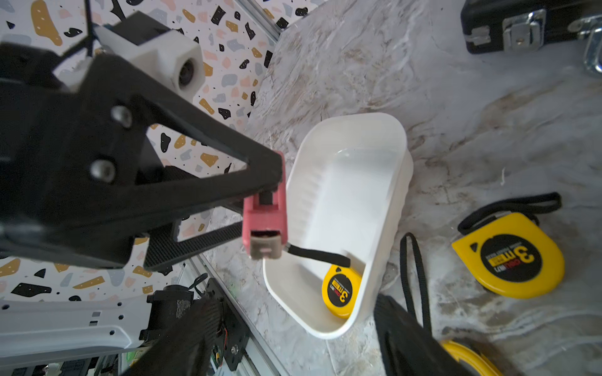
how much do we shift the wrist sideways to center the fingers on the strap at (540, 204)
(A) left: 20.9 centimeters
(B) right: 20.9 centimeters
(B) right: 20.9 centimeters
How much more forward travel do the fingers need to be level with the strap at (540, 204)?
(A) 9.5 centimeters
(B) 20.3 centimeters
(A) 9.5 centimeters
